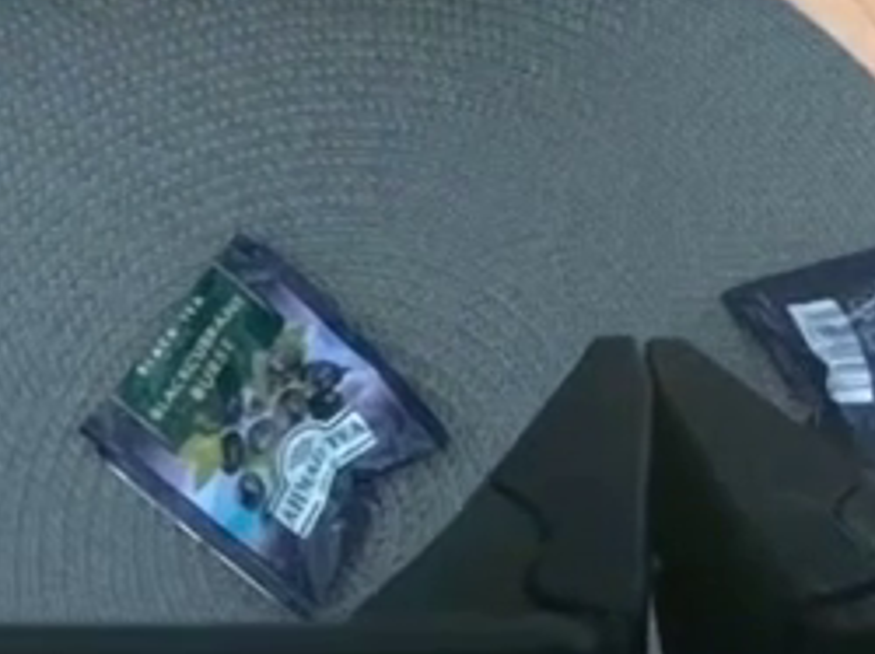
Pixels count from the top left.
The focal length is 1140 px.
Input: In this image, is the dark sachet @ [260, 417] narrower than 4in? Return a boolean.
Output: true
Input: distance from camera to the dark sachet @ [260, 417]?
Output: 10.6in
